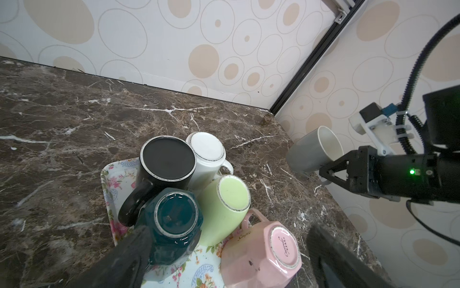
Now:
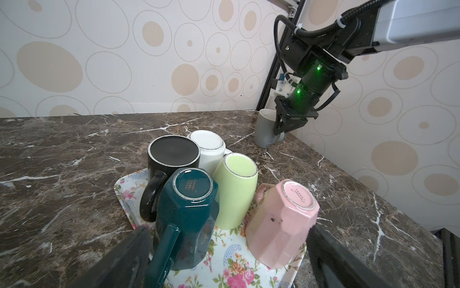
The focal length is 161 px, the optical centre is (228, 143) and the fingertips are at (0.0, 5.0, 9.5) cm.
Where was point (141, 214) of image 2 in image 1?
[119, 220]
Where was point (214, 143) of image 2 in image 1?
[214, 153]
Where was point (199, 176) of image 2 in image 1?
[185, 205]
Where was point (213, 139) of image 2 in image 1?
[214, 146]
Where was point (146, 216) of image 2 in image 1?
[124, 222]
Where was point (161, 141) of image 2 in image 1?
[157, 143]
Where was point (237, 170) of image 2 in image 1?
[228, 200]
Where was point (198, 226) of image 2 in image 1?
[171, 260]
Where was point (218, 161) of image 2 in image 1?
[214, 173]
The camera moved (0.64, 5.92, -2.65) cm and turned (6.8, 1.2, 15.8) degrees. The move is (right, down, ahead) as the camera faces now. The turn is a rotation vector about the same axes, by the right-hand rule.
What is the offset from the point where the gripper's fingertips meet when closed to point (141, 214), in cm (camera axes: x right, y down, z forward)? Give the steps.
Same point in image 1: (119, 220)
Lens distortion: small
Without the rotation = (119, 220) rotated by (-6.8, -1.2, -15.8) degrees = (135, 277)
Parallax in y = 277 - 214 = 63 px
Pixels from centre = 277 - 143 = 134 px
Depth = (focal length × move down - pixels from centre × move ahead) / parallax = (161 × 5.92 - 134 × (-2.65)) / 63 = (953.12 - (-355.1)) / 63 = 1308.22 / 63 = 20.8 cm
Right of the camera ≈ -11.2 cm
Down from the camera ≈ 8.6 cm
Offset = (right, down, depth) - fingertips = (-11.2, 8.6, 20.8) - (0.0, 5.0, 9.5) = (-11.2, 3.6, 11.3) cm
Between the fingers? no
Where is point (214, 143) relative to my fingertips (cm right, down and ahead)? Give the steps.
Same point in image 1: (214, 153)
Lens distortion: small
Without the rotation = (214, 153) rotated by (-6.8, -1.2, -15.8) degrees = (216, 176)
Parallax in y = 176 - 143 = 33 px
Pixels from centre = 176 - 143 = 33 px
Depth = (focal length × move down - pixels from centre × move ahead) / parallax = (161 × 5.92 - 33 × (-2.65)) / 33 = (953.12 - (-87.45)) / 33 = 1040.57 / 33 = 31.5 cm
Right of the camera = (x - centre x) × depth / focal length = (214 - 228) × 31.5 / 161 = -2.7 cm
Down from the camera = (y - centre y) × depth / focal length = (143 - 143) × 31.5 / 161 = 0.0 cm
Offset = (right, down, depth) - fingertips = (-2.7, 0.0, 31.5) - (0.0, 5.0, 9.5) = (-2.7, -5.0, 22.0) cm
Between the fingers? no
